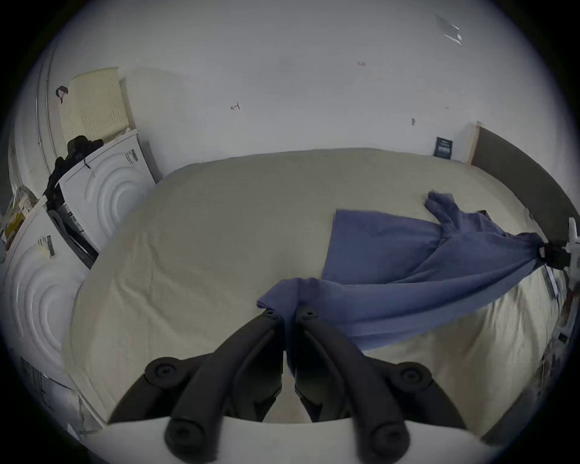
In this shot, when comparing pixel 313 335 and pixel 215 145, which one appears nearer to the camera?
pixel 313 335

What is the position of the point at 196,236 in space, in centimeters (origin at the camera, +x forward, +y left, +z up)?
(36.3, 22.1, -1.0)

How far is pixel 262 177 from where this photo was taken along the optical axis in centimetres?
56.3

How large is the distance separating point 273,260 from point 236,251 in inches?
3.12

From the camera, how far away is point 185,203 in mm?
488

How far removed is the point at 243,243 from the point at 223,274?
3.09 inches

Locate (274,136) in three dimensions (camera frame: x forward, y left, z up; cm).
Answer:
(79.4, 8.3, 49.8)

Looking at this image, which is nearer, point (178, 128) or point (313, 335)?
point (313, 335)

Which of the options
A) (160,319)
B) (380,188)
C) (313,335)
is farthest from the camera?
(380,188)

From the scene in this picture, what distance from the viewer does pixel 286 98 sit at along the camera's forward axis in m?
0.66

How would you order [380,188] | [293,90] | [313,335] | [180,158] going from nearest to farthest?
[313,335] < [380,188] < [293,90] < [180,158]

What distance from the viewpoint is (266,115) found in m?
0.72

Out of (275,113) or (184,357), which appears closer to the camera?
(184,357)

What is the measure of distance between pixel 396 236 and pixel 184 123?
1087 mm

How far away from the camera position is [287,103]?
0.68m

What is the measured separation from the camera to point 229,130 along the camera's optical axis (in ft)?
2.50

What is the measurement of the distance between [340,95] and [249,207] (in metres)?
0.72

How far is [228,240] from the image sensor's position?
346 mm

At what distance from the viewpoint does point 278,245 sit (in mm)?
323

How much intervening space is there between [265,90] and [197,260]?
2.643ft

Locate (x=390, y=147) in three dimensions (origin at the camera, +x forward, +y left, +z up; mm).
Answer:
(795, -569, 487)

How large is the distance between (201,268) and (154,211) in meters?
0.40

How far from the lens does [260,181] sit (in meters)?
0.54
